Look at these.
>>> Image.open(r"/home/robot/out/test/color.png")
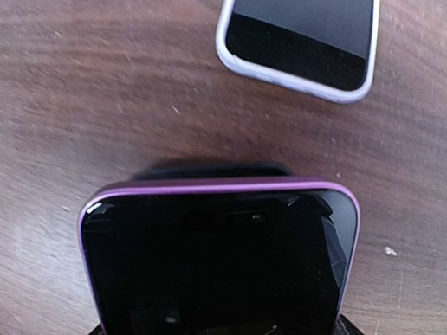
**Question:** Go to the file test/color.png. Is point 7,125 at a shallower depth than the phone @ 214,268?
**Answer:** No.

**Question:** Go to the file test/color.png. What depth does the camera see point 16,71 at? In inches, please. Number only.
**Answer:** 4.9

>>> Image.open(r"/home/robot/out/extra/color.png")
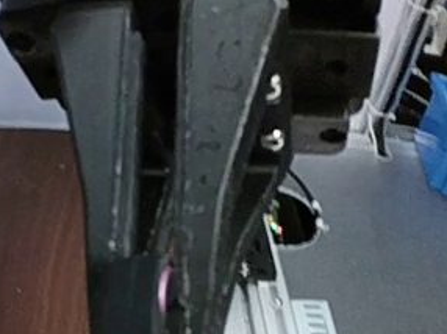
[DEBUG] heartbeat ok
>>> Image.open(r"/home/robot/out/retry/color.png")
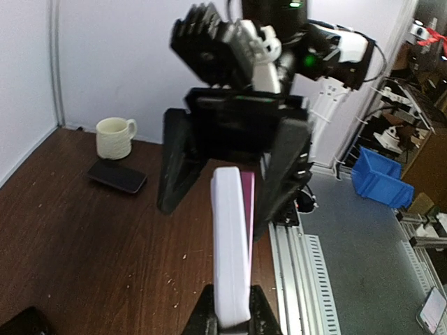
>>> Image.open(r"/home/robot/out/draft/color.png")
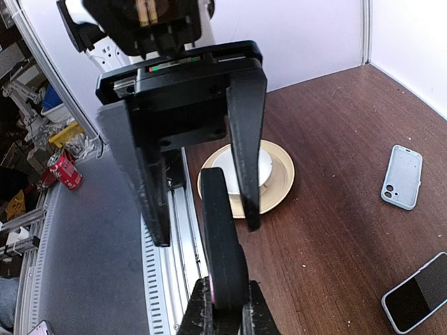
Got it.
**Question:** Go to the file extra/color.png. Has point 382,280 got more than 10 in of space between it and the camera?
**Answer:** Yes.

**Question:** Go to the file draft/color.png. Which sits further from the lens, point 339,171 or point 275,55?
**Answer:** point 275,55

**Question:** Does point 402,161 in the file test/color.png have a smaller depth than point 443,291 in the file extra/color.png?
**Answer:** Yes.

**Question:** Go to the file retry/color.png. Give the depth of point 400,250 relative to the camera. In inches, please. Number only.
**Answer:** 21.7

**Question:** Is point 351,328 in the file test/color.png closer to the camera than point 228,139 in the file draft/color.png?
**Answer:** Yes.

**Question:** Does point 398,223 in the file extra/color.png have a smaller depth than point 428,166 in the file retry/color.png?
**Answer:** Yes.

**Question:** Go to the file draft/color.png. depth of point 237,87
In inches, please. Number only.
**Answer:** 4.5

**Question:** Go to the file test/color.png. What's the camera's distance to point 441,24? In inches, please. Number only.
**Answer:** 5.5

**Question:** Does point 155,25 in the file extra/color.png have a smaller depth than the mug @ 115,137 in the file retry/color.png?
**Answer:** Yes.

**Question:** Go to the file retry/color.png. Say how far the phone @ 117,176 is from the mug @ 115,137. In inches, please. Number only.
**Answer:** 4.1

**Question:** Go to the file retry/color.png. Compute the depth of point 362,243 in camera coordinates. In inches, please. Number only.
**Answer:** 21.6

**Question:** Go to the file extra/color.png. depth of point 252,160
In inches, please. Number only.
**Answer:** 5.8

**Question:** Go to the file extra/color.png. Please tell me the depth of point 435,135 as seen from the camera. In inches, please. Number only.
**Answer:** 28.3

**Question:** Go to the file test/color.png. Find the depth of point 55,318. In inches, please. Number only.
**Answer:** 4.8

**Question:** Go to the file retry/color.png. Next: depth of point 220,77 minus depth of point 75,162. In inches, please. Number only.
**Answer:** -15.8

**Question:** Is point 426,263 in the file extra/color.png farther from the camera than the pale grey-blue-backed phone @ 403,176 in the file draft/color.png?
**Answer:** Yes.

